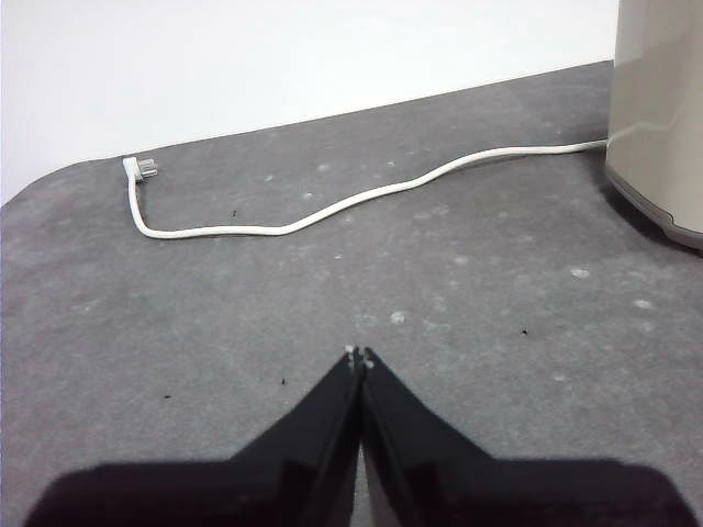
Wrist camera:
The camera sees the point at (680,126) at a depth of 29.3 cm.
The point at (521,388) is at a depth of 26.3 cm.
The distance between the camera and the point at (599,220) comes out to 38.2 cm.
